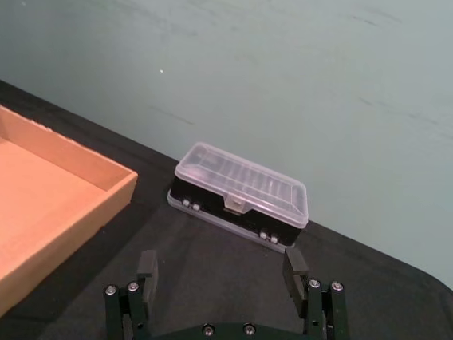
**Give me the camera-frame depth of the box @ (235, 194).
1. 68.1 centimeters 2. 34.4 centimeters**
2

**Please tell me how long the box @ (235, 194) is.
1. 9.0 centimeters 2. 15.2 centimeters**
2

